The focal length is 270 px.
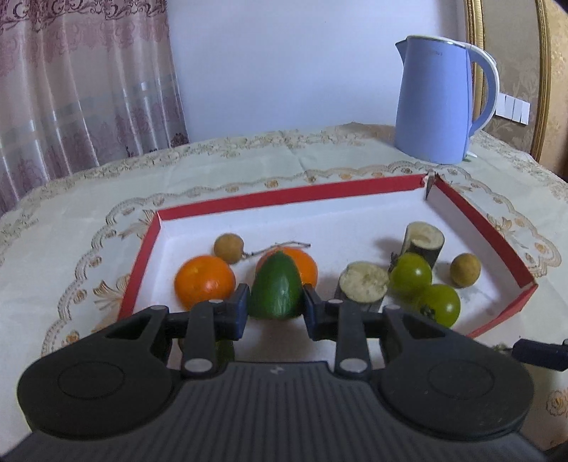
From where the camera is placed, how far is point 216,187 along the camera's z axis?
1.191ft

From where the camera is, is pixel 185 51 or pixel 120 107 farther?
pixel 185 51

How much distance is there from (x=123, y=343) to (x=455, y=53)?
535 mm

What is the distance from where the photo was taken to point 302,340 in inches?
6.58

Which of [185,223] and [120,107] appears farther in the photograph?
[120,107]

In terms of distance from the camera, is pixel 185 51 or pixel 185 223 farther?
pixel 185 51

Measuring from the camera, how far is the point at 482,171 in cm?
37.6

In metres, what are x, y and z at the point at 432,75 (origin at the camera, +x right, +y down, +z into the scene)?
(0.268, -0.256, 0.341)

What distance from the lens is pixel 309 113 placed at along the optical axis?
1.049m

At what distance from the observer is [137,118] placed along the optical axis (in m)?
0.976

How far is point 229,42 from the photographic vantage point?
3.029 ft

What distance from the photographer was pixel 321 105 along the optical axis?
1.017m

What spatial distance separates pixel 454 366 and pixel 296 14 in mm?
1141

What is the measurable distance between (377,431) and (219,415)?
1.28 inches

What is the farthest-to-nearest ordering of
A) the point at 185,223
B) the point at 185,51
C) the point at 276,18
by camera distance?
the point at 185,51, the point at 276,18, the point at 185,223

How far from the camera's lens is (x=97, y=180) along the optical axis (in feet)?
1.461

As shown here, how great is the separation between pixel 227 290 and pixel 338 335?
0.121 m

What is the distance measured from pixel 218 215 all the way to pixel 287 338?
147 millimetres

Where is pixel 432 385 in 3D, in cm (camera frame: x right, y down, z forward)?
(3.7, 3.8, 4.6)

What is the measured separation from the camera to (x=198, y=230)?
0.269m

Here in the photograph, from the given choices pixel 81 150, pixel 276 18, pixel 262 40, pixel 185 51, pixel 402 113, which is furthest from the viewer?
pixel 185 51

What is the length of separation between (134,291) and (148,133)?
1100mm

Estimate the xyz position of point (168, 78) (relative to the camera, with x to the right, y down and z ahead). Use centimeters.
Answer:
(-51.7, -70.5, 104.8)
